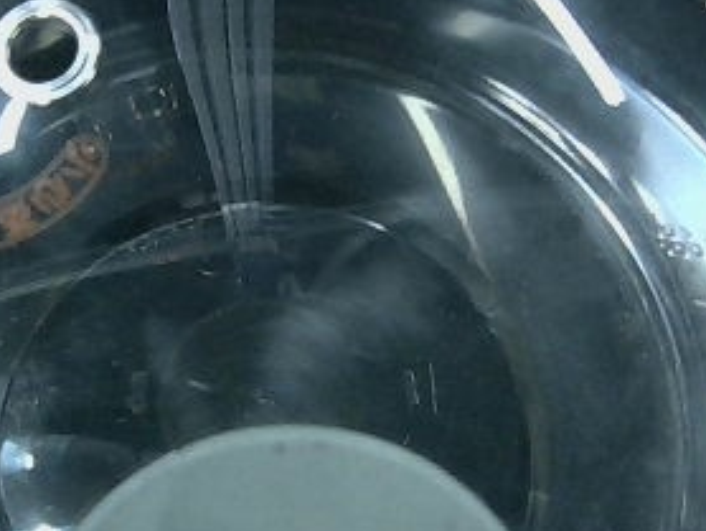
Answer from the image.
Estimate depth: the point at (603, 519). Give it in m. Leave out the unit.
0.226
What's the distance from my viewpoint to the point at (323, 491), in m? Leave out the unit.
0.138
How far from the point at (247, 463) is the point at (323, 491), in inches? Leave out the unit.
0.4
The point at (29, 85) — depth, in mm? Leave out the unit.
181
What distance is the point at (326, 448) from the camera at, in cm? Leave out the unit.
14.1
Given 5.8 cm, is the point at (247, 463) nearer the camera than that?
no
